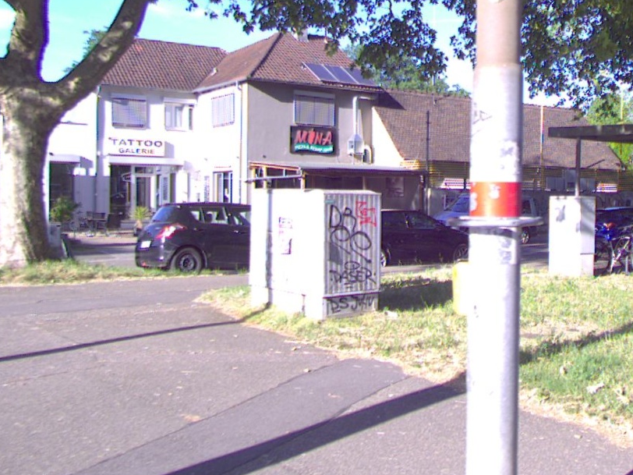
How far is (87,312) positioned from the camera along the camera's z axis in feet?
31.1

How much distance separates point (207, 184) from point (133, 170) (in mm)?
4205

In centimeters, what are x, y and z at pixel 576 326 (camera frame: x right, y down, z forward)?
(288, 96, 832)

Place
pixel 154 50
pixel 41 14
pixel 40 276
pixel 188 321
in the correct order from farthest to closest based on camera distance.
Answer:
pixel 154 50
pixel 41 14
pixel 40 276
pixel 188 321

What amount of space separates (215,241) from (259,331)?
7210 mm

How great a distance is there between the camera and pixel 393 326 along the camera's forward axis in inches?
314

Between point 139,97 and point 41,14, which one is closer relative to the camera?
point 41,14

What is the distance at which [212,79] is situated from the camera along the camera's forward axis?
38.6 meters

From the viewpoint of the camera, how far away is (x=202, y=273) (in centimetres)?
1478

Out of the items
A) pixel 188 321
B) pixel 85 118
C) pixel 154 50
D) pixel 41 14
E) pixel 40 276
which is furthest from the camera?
pixel 154 50

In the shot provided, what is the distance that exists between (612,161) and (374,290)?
35716 mm

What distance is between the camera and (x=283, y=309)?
350 inches

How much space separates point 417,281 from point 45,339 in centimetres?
569

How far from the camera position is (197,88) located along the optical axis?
3806cm

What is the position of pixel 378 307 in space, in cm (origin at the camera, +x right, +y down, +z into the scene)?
(73, 78, 900)

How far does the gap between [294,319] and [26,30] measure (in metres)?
8.39

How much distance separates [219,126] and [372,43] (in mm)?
17803

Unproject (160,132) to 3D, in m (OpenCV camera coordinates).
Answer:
(-7.64, -5.06, 39.84)

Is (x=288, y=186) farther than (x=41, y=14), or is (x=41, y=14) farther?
(x=41, y=14)

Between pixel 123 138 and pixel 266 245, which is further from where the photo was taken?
pixel 123 138

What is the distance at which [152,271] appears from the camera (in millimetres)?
14245

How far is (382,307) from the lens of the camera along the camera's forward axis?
9063 millimetres

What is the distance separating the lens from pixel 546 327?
8257mm
